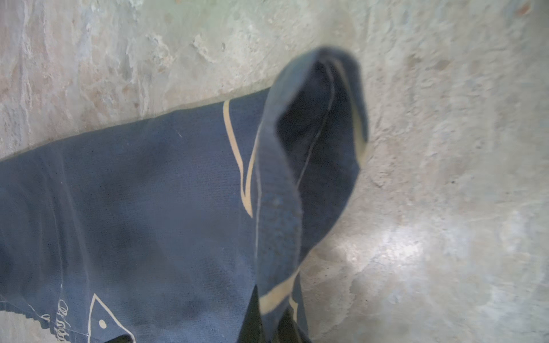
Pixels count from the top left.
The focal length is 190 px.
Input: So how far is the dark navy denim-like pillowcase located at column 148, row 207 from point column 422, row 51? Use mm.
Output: 222mm
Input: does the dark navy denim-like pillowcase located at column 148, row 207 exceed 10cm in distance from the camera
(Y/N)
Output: Y
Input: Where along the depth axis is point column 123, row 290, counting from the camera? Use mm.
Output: 199mm
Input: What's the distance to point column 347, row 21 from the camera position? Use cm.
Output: 11.2cm
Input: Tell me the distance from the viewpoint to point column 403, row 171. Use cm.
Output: 11.4cm
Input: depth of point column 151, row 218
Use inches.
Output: 6.9in
